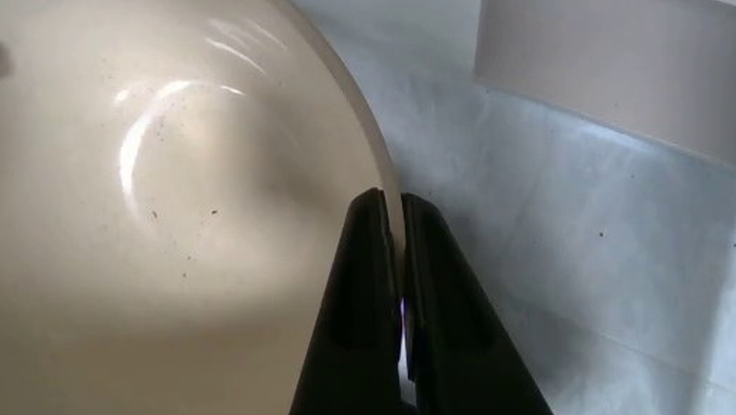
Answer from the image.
3D distance between the spot at pixel x=646, y=327 and the spot at pixel x=124, y=64: 70 cm
the spot at pixel x=673, y=240 camera depth: 64 cm
line length the spot at pixel x=541, y=367 to the spot at pixel x=565, y=325: 7 cm
the spot at pixel x=208, y=334 ↔ the spot at pixel x=283, y=257 distance: 4 cm
the spot at pixel x=124, y=64 depth (from camera): 16 cm
the spot at pixel x=283, y=257 depth value: 18 cm
the spot at pixel x=565, y=325 vs the spot at pixel x=208, y=334 closest: The spot at pixel x=208, y=334
